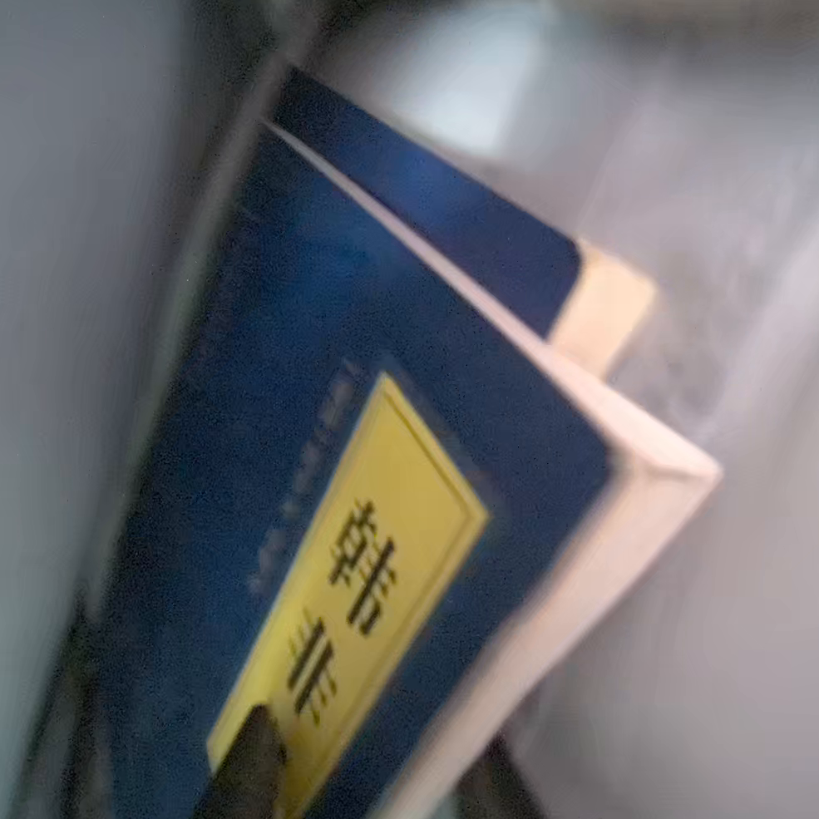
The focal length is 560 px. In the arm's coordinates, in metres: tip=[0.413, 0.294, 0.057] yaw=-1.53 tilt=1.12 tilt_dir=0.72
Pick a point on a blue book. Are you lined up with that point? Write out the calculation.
Blue book: at (346, 362)
Where the gripper would land if lowered straight down: (354, 698)
Offset right in the image ~ 0.007 m
Offset up in the image ~ 0.053 m
Image right, in the arm's axes = (cos(yaw), sin(yaw)) = (cos(-1.53), sin(-1.53)) = (0.041, -0.999)
Image up, in the arm's axes = (-sin(yaw), cos(yaw)) = (0.999, 0.041)
Move = offset right * image right + offset up * image up = 0.007 * (0.041, -0.999) + 0.053 * (0.999, 0.041) = (0.053, -0.005) m
New position = tip + move = (0.413, 0.294) + (0.053, -0.005) = (0.466, 0.289) m
Length of the move = sqrt(0.053**2 + (-0.005)**2) = 0.053 m
Lined up (within 0.02 m)? 0.053 >= 0.02, so no
